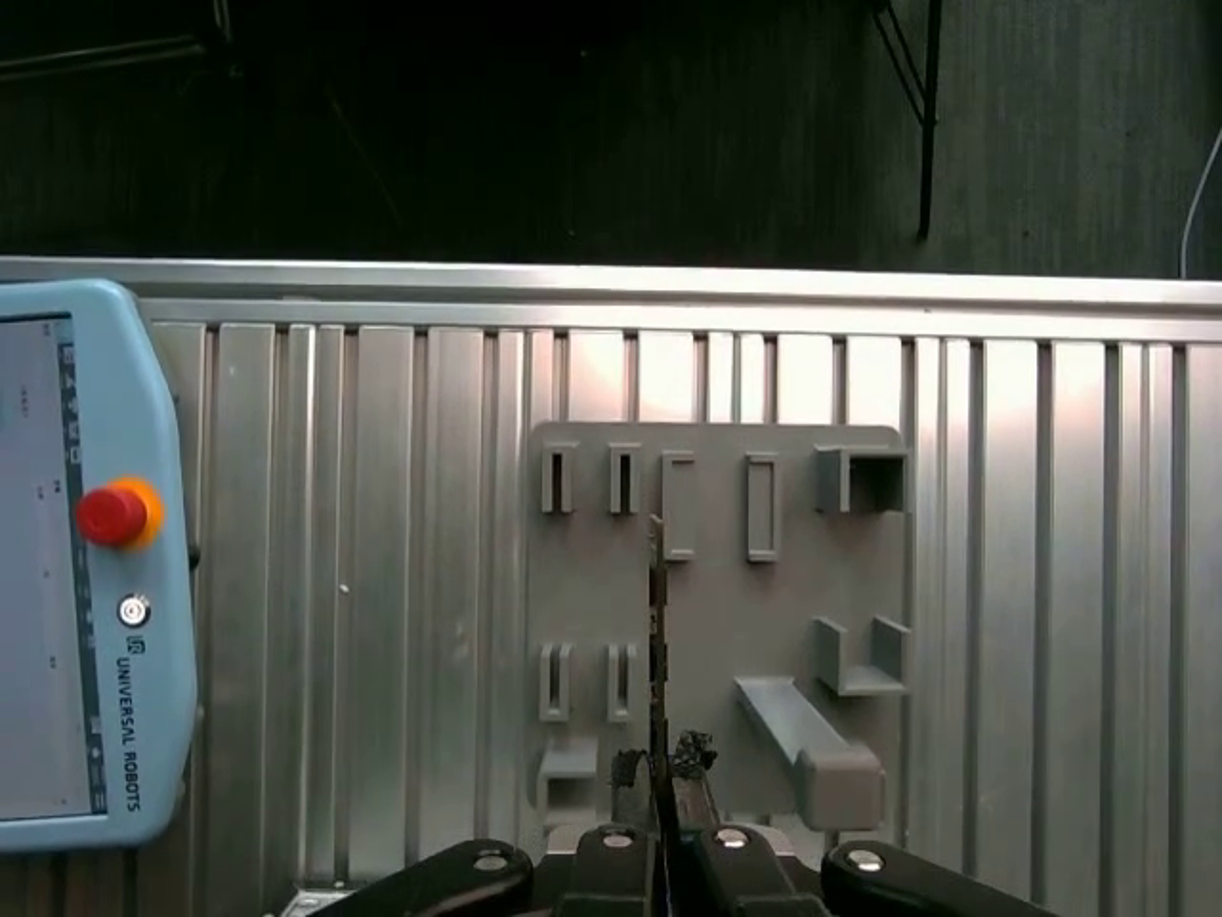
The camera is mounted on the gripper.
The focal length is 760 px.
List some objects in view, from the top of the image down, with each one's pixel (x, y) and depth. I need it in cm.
gray plastic bracket: [625, 465], 41.1 cm
gray plastic bracket: [678, 469], 41.4 cm
gray plastic bracket: [762, 470], 41.5 cm
gray plastic bracket: [846, 480], 38.8 cm
gray plastic bracket: [556, 488], 40.8 cm
gray plastic fixture board: [789, 644], 42.2 cm
gray plastic bracket: [554, 660], 41.1 cm
gray plastic bracket: [884, 673], 40.3 cm
gray plastic bracket: [623, 675], 40.8 cm
gray plastic bracket: [837, 784], 28.3 cm
gray plastic bracket: [568, 784], 40.1 cm

